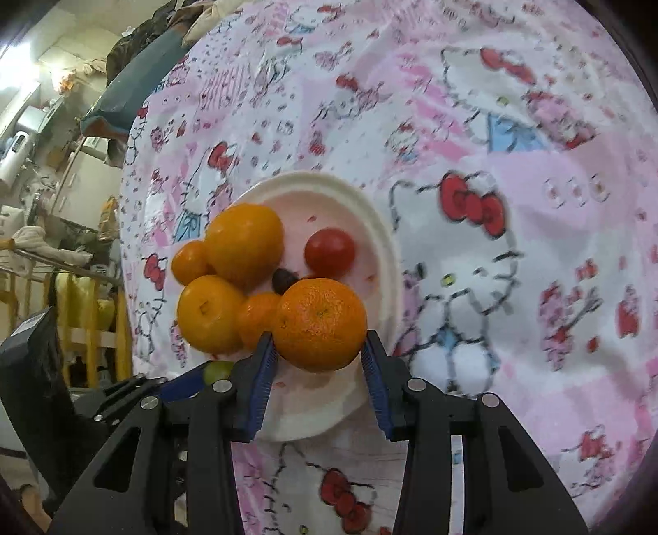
What's the as-the-crow-flies distance from the spot at (339, 93) to the spot at (506, 323)? In cm, please. Leave out the unit.

22.9

Less than 8cm between the lens and the spot at (506, 323)? Return a boolean.

False

Work out how far the spot at (222, 292) is from the camera's viewpoint. In cm, please. Leave out the unit.

17.3

What's the spatial distance between the spot at (222, 292) and the spot at (347, 244)? In cm, please. Leave out the unit.

9.5

The spot at (475, 346) is how far from the spot at (117, 322)? In cm, please. Leave out the unit.

166.1

Camera distance of the spot at (339, 93)? In cm, please. Leave out the unit.

19.4

ok so the spot at (117, 322) and the spot at (475, 346), which one is further away from the camera in this shot

spot at (117, 322)

